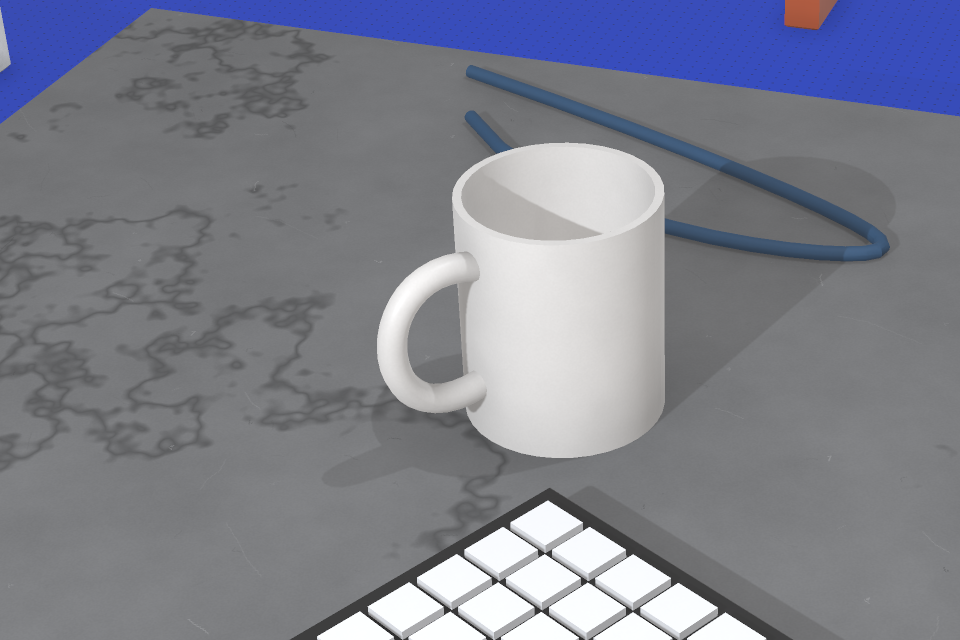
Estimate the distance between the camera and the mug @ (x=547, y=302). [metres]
0.67
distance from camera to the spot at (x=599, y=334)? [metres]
0.68
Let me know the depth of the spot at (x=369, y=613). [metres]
0.62
